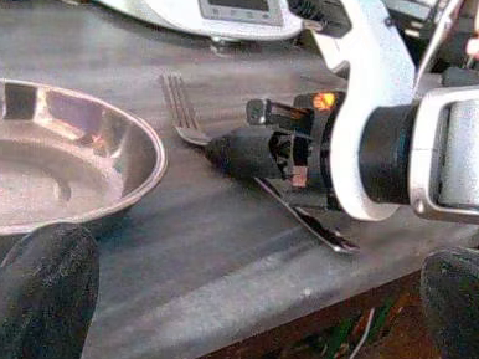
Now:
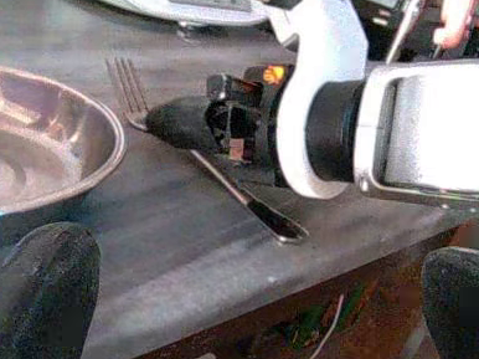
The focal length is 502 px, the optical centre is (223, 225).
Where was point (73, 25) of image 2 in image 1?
[111, 42]
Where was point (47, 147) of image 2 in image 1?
[91, 162]
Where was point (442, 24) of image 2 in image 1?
[476, 34]
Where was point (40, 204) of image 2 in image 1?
[89, 218]
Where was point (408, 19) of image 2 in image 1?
[441, 30]
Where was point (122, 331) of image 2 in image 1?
[163, 340]
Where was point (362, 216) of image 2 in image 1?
[396, 230]
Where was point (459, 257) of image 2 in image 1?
on the gripper
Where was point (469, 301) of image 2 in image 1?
on the gripper
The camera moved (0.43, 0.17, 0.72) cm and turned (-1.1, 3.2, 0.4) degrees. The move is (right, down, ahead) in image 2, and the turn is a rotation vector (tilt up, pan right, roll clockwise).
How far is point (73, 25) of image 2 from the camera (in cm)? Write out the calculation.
Same point in image 1: (111, 42)
Lens distortion: small
With the camera's turn undone = (111, 42) rotated by (1.1, -3.2, -0.4) degrees = (79, 29)
Parallax in x = 79 - 73 = 6 px, too small to triangulate
Estimated depth ≈ 50.9 cm
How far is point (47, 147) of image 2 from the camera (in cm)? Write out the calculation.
Same point in image 1: (91, 162)
Lens distortion: small
With the camera's turn undone = (91, 162) rotated by (1.1, -3.2, -0.4) degrees = (60, 152)
Parallax in x = 60 - 47 = 13 px
Pixels from centre = 60 - 223 = -163 px
Depth = (focal length · move right - pixels from centre · move ahead) / parallax = (502 · 0.43 - (-163) · 0.72) / 13 = (215.86 - (-117.36)) / 13 = 333.22 / 13 = 25.6 cm
